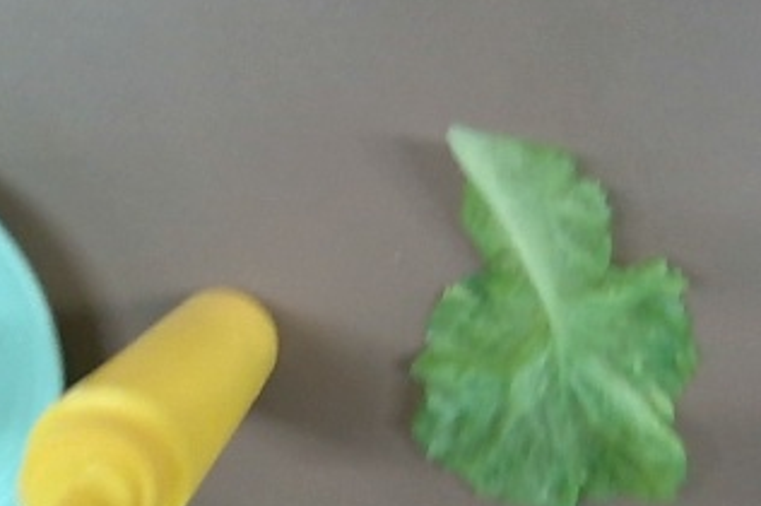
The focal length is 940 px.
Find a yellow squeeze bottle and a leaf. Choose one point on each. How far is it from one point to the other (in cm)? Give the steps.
Yellow squeeze bottle: pixel (121, 454), depth ≈ 24.8 cm
Leaf: pixel (555, 365), depth ≈ 36.7 cm
Gap in the image plane ≈ 13.1 cm
Depth gap = 36.7 - 24.8 = 11.9 cm
Straight-line distance = √(gap in the image plane² + depth gap²) = √(13.1² + 11.9²) = 17.7 cm
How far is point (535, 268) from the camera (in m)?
0.35
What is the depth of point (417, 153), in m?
0.37
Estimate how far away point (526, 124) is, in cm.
36.7
